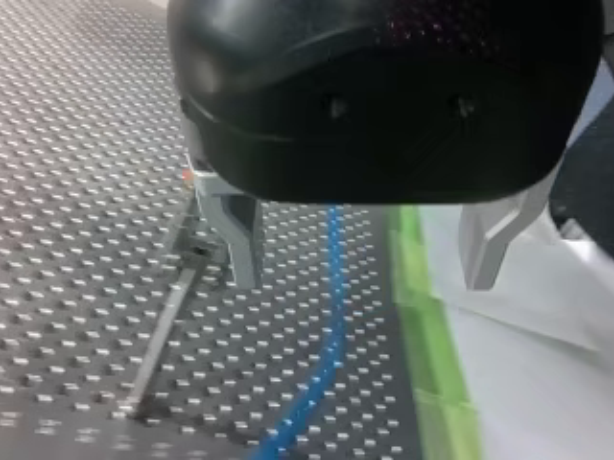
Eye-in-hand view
Next: the spot at pixel column 591, row 230 or the spot at pixel column 317, row 275, which is closer to the camera?
=> spot at pixel column 317, row 275
If I drew a straight line from the spot at pixel column 146, row 250 to the spot at pixel column 409, row 119, how long would it be? Use cm. Round it. Number only.
=> 38
How far away does the spot at pixel column 146, row 250 sit from the point where this was shot? Use cm. Round it. Number only.
=> 44
Tell me the distance from the camera to the spot at pixel column 409, row 119. Use cm. Round it. Number only.
=> 8
Which of the two, the spot at pixel column 605, row 183 or the spot at pixel column 513, row 338, is further from the camera?
=> spot at pixel column 605, row 183
